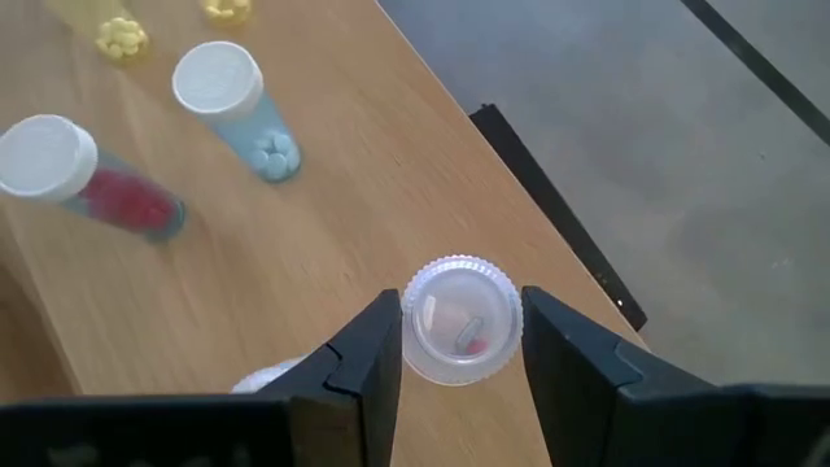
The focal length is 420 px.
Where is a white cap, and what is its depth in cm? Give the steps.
Position in the image: (47, 147)
Opposite edges: (48, 114), (48, 200)
Size in pixels = 200 - 114 = 86 px
Real size ~ 2.6 cm
Distance from the camera = focal length * real size / size in pixels = 420 * 2.6 / 86 = 12.7 cm
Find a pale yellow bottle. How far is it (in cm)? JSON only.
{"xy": [119, 27], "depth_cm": 19.6}
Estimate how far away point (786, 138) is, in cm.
126.3
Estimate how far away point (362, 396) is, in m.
0.06
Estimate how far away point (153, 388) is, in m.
0.16
